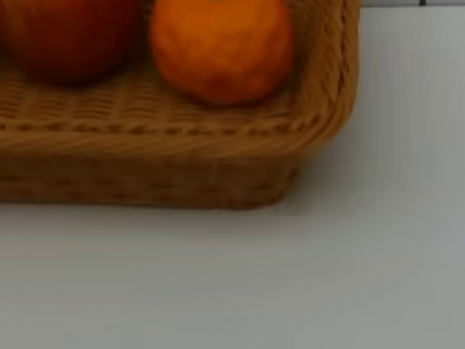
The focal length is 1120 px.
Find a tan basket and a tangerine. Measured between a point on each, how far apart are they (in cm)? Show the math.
Tan basket: pixel (122, 139), depth ≈ 50.2 cm
Tangerine: pixel (220, 26), depth ≈ 56.6 cm
Offset across the image ≈ 7.7 cm
Depth offset = 56.6 − 50.2 = 6.4 cm
Distance = √(offset across the image² + depth offset²) = √(7.7² + 6.4²) = 10.0 cm
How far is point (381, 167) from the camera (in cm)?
58.8
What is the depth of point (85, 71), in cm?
60.5
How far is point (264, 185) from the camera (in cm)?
54.6
